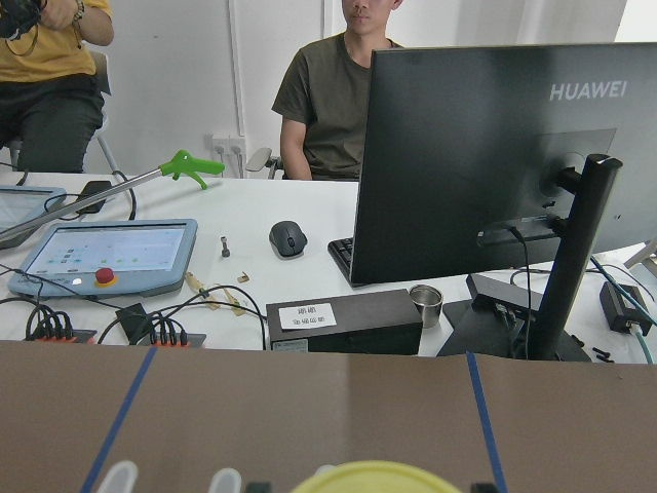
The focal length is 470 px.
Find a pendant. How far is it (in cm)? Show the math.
Pixel: (104, 253)
Edge pixels: (24, 261), (190, 256)
Size in pixels = sqrt((190 - 24)^2 + (261 - 256)^2) = 166 px
True size ≈ 30.0 cm
Distance = focal length * true size / size in pixels = 470 * 30.0 / 166 = 84.9 cm
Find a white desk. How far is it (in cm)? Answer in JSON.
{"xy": [205, 217], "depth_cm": 106.8}
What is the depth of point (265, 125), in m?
2.43
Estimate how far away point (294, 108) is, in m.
1.48
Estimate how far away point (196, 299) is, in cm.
83.4
